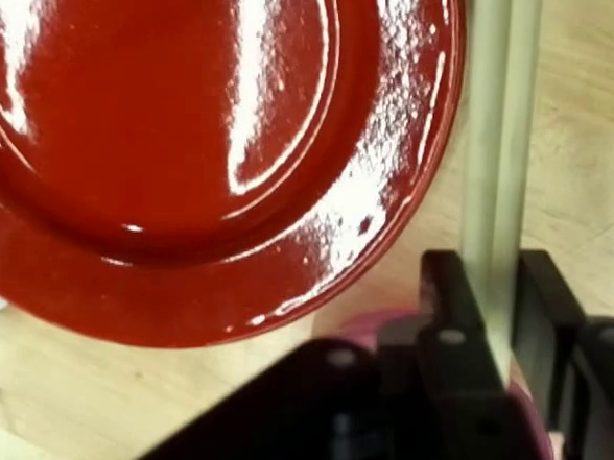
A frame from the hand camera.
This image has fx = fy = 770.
Point <137, 27> sits 30.6 cm from the camera.
The estimated depth of the glossy red plate at <144, 66> from the camera is 31.1 cm.
Of point <108, 352> and point <605, 286>, the one in front from the camera's view is point <605, 286>.
Going straight from point <550, 140> to the glossy red plate at <144, 66> covers 16.3 cm.
Looking through the camera, point <207, 339> is about 32.2 cm away.
